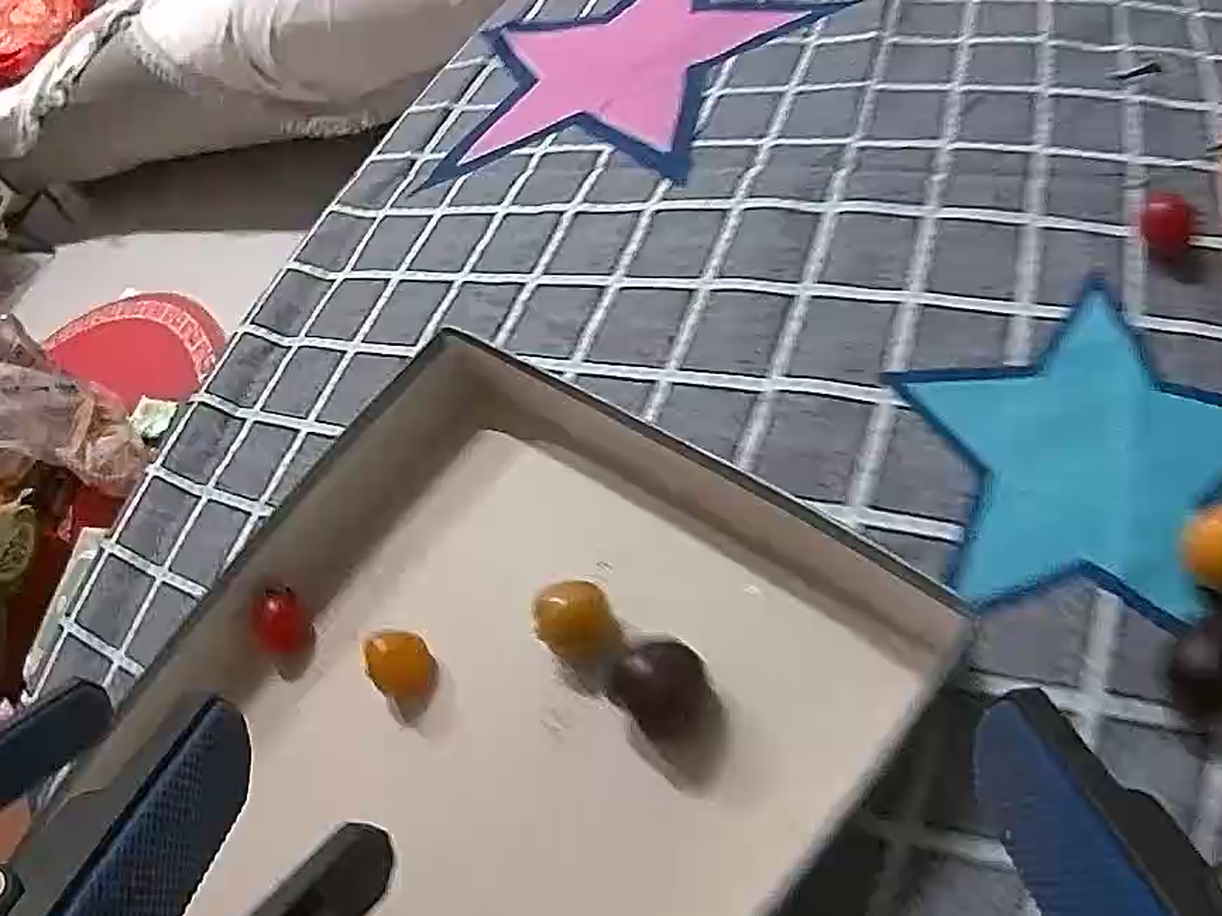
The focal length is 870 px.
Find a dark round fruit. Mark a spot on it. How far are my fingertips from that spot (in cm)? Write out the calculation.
Where the fingertips would meet: pixel (616, 693), depth ≈ 12.9 cm
Dark round fruit: pixel (658, 683), depth ≈ 21.6 cm
Forward = object depth − fingertip depth = 21.6 − 12.9 = 8.7 cm
Right of the fingertips ≈ 1.1 cm
Down from the fingertips ≈ 2.2 cm
Total distance = √(forward² + right² + down²) = √(8.7² + 1.1² + 2.2²) = 9.0 cm
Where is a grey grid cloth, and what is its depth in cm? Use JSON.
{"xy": [885, 116], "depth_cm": 34.0}
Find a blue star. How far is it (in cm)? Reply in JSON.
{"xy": [1097, 460], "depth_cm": 22.7}
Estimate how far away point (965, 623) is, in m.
0.186
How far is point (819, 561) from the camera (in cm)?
22.7
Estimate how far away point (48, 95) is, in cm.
170.9
